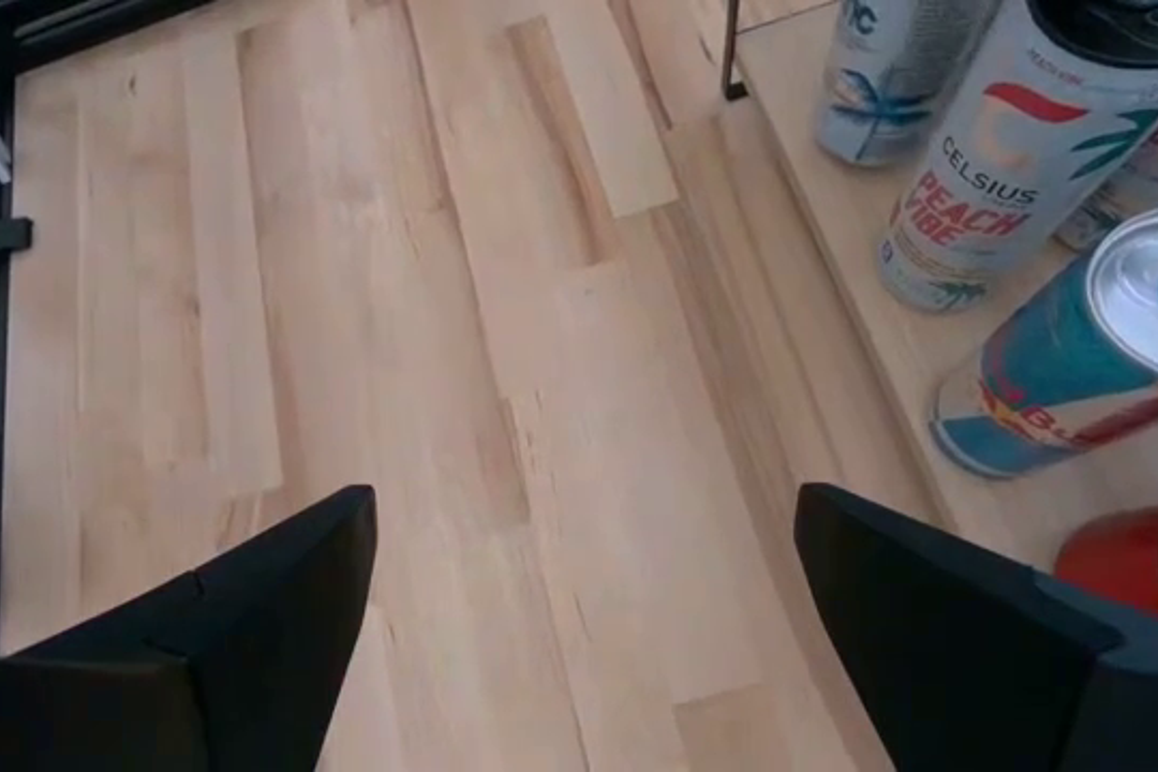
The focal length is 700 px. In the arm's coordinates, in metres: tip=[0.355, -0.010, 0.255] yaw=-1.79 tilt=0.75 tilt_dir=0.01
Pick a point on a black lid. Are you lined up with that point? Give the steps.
Black lid: pixel (1126, 33)
Going straight down, the gripper lands at: (661, 611)
Error right in the image ≈ 0.139 m
Error up in the image ≈ 0.133 m
Image right, in the arm's axes = (cos(yaw), sin(yaw)) = (cos(-1.79), sin(-1.79)) = (-0.217, -0.976)
Image up, in the arm's axes = (-sin(yaw), cos(yaw)) = (0.976, -0.217)
Move = error right × image right + error up × image up = 0.139 × (-0.217, -0.976) + 0.133 × (0.976, -0.217) = (0.100, -0.165) m
Target = tip + move = (0.355, -0.010) + (0.100, -0.165) = (0.455, -0.175) m
Length of the move = √(0.100² + (-0.165)²) = 0.193 m
Lined up (within 0.02 m)? 0.193 ≥ 0.02, so no
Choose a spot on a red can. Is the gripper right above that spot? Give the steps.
Red can: pixel (1141, 556)
Going straight down, the gripper lands at: (661, 611)
Error right in the image ≈ 0.160 m
Error up in the image ≈ 0.008 m
Image right, in the arm's axes = (cos(yaw), sin(yaw)) = (cos(-1.79), sin(-1.79)) = (-0.217, -0.976)
Image up, in the arm's axes = (-sin(yaw), cos(yaw)) = (0.976, -0.217)
Move = error right × image right + error up × image up = 0.160 × (-0.217, -0.976) + 0.008 × (0.976, -0.217) = (-0.027, -0.158) m
Target = tip + move = (0.355, -0.010) + (-0.027, -0.158) = (0.328, -0.168) m
Length of the move = √((-0.027)² + (-0.158)²) = 0.160 m
Lined up (within 0.02 m)? 0.160 ≥ 0.02, so no
